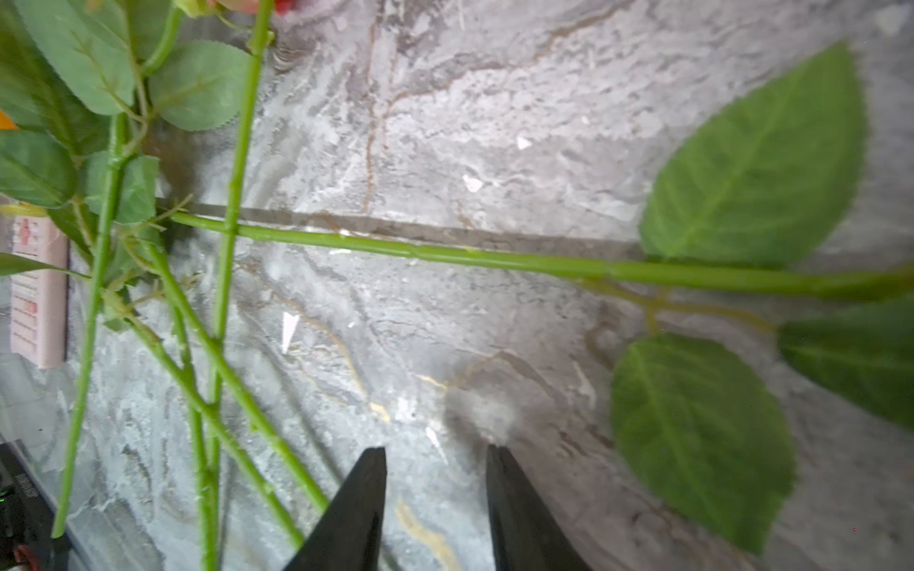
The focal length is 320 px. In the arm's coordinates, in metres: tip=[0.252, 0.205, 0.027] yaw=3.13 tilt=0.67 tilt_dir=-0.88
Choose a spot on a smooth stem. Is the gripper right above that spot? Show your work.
Smooth stem: at (115, 133)
Spot straight below the gripper: (465, 438)
Error right in the picture ≈ -0.158 m
Error up in the picture ≈ 0.116 m
Picture right, in the arm's axes = (cos(yaw), sin(yaw)) = (cos(3.13), sin(3.13)) = (-1.000, 0.012)
Picture up, in the arm's axes = (-sin(yaw), cos(yaw)) = (-0.012, -1.000)
Move = error right × picture right + error up × picture up = -0.158 × (-1.000, 0.012) + 0.116 × (-0.012, -1.000) = (0.157, -0.118) m
New position = tip + move = (0.252, 0.205) + (0.157, -0.118) = (0.409, 0.087) m
Distance to move = √(0.157² + (-0.118)²) = 0.196 m
Lined up (within 0.02 m)? 0.196 ≥ 0.02, so no
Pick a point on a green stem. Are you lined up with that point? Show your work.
Green stem: at (173, 22)
Spot straight below the gripper: (465, 438)
Error right in the picture ≈ -0.118 m
Error up in the picture ≈ 0.155 m
Picture right, in the arm's axes = (cos(yaw), sin(yaw)) = (cos(3.13), sin(3.13)) = (-1.000, 0.012)
Picture up, in the arm's axes = (-sin(yaw), cos(yaw)) = (-0.012, -1.000)
Move = error right × picture right + error up × picture up = -0.118 × (-1.000, 0.012) + 0.155 × (-0.012, -1.000) = (0.116, -0.156) m
New position = tip + move = (0.252, 0.205) + (0.116, -0.156) = (0.368, 0.049) m
Distance to move = √(0.116² + (-0.156)²) = 0.194 m
Lined up (within 0.02 m)? 0.194 ≥ 0.02, so no
